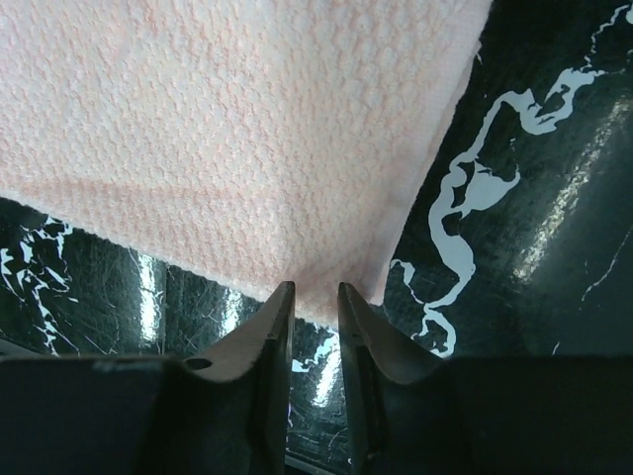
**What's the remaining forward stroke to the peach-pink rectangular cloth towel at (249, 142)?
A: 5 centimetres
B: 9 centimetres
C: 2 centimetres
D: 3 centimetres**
D

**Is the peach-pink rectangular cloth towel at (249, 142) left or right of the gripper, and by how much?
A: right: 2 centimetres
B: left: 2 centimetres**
B

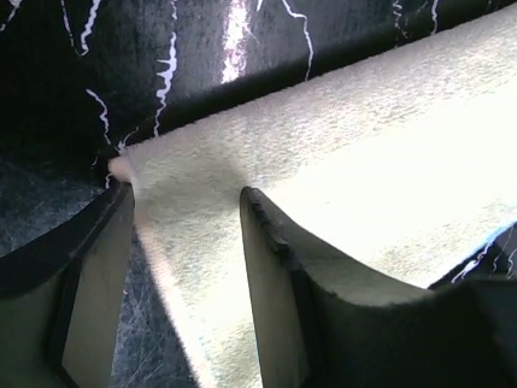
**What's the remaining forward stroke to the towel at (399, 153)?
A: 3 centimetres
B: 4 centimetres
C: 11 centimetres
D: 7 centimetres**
A

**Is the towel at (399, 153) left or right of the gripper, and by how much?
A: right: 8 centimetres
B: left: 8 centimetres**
A

